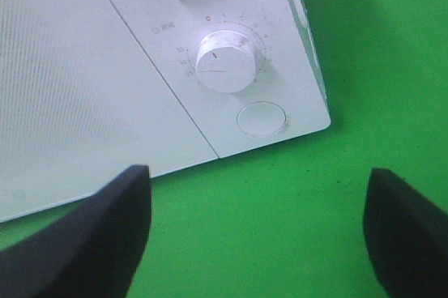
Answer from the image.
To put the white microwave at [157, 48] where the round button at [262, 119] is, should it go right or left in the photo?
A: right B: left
A
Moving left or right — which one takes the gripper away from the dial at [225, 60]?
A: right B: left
A
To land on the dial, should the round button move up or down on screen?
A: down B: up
B
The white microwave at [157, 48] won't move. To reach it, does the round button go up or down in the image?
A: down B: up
B
